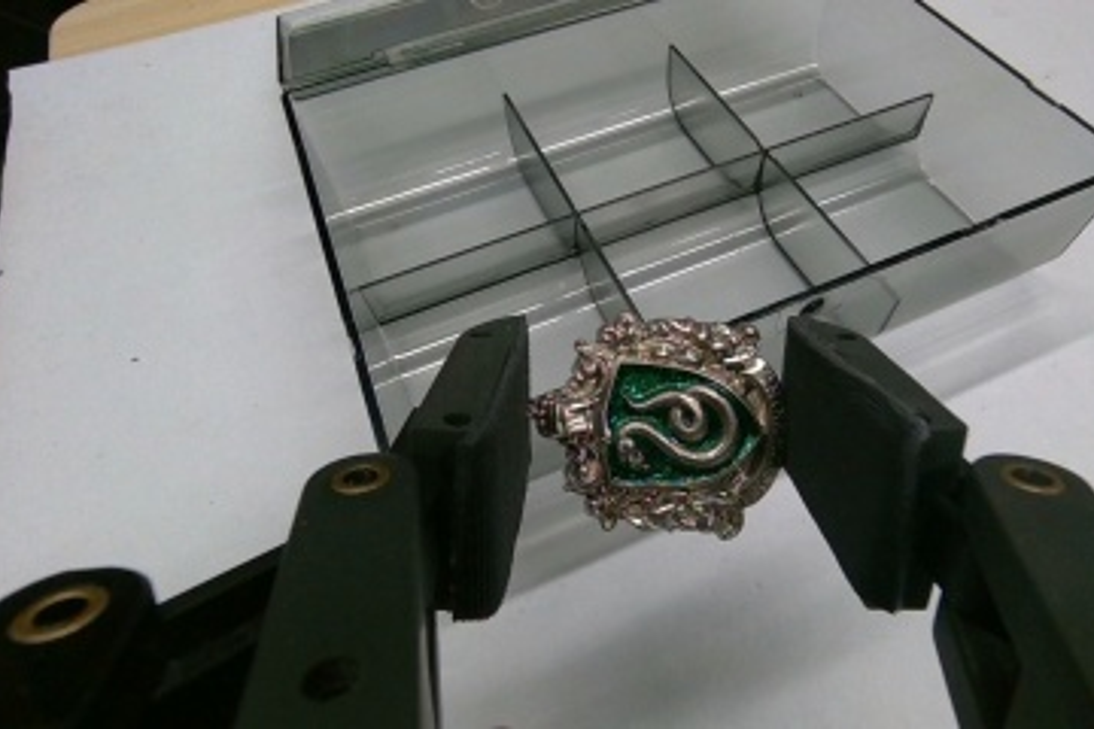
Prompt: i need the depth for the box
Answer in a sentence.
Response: The box is at a depth of 19.9cm.

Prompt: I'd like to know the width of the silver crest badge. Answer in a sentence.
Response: The silver crest badge measures 3.5cm across.

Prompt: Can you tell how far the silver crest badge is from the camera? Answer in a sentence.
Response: The picture puts the silver crest badge at a depth of 9.1cm.

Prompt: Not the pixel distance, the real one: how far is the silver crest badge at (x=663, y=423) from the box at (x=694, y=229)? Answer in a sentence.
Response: Between the silver crest badge and the box, the distance is 12.1cm.

